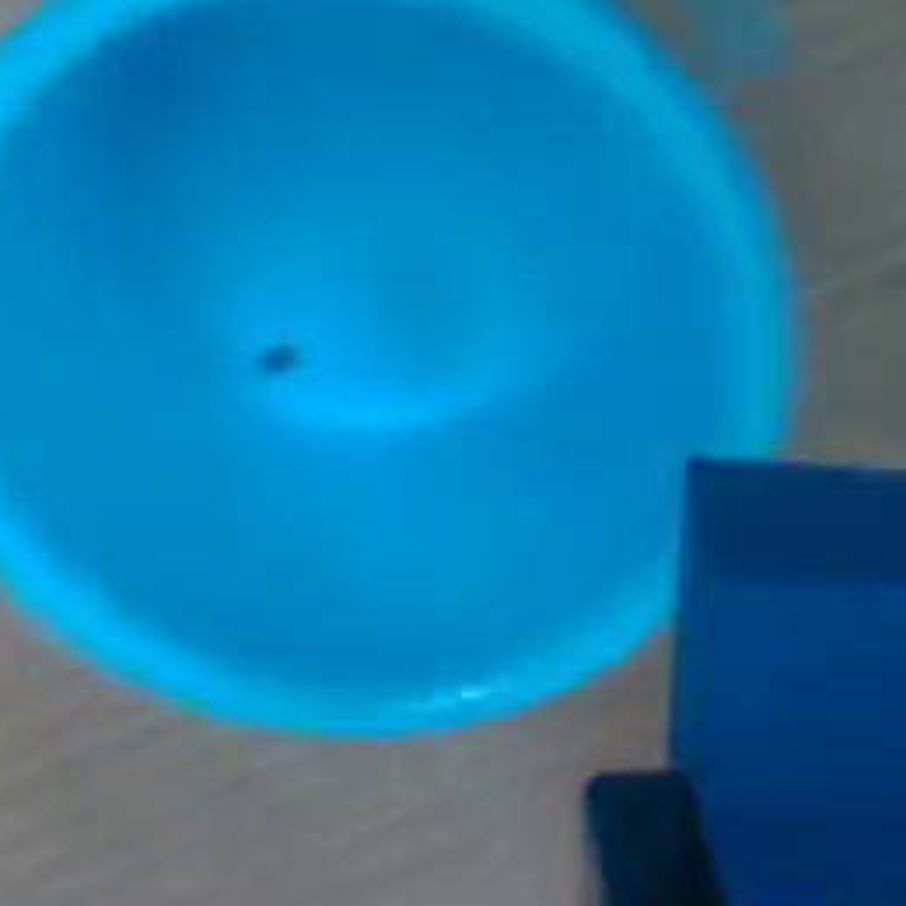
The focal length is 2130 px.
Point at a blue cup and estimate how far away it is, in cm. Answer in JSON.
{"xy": [337, 274], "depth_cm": 30.7}
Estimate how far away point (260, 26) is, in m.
0.295
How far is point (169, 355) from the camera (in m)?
0.303
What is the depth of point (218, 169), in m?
0.302
